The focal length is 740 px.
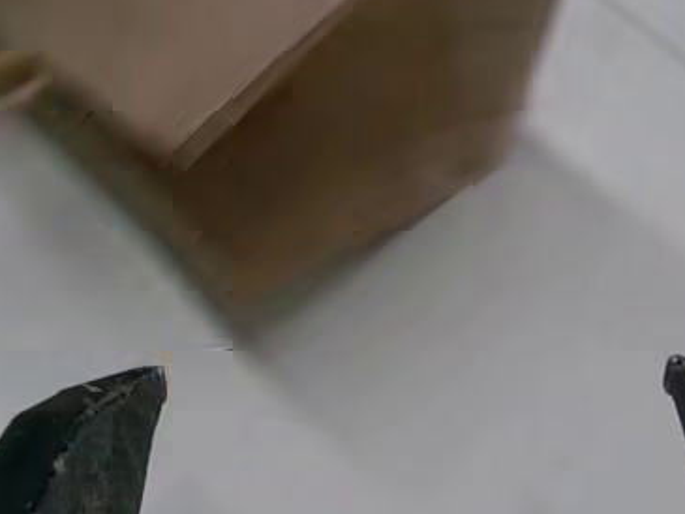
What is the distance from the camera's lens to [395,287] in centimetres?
19.7

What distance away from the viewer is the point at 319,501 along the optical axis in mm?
151

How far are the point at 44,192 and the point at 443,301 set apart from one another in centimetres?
10.7

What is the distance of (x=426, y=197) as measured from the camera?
0.678 ft

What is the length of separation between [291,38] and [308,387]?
0.275ft

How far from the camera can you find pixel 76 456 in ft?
0.240

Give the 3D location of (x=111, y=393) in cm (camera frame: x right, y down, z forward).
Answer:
(-2.7, 1.6, 8.7)

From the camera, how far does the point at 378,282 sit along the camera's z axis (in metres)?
0.197

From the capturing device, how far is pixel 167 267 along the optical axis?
0.189m

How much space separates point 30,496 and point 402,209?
150 mm

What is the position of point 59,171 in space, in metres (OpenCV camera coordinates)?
(-0.075, -0.022, 0.197)

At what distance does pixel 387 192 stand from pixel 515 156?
0.201ft

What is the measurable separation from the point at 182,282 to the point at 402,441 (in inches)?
2.67

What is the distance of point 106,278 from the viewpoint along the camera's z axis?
0.182 m

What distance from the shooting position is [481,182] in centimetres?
22.4

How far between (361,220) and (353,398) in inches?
1.87

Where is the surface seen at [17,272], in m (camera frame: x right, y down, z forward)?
(-0.078, 0.004, 0.178)

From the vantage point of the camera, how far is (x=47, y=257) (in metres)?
0.182
